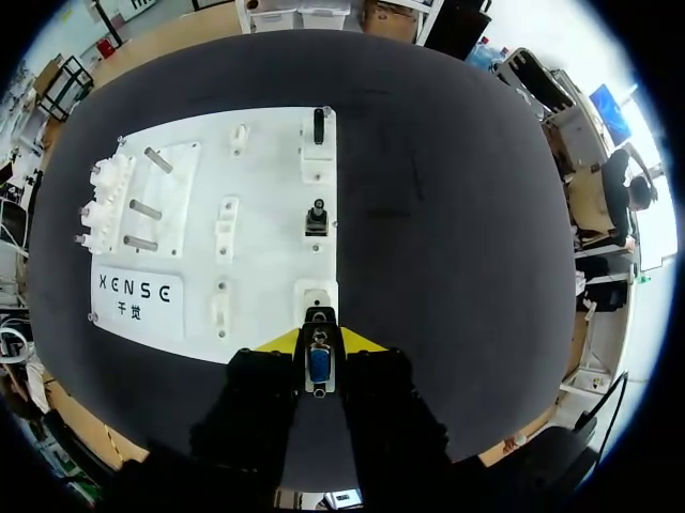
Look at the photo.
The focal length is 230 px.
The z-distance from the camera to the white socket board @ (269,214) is 0.185m.
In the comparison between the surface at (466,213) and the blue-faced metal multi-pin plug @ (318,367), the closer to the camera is the blue-faced metal multi-pin plug @ (318,367).
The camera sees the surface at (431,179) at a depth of 0.213m.
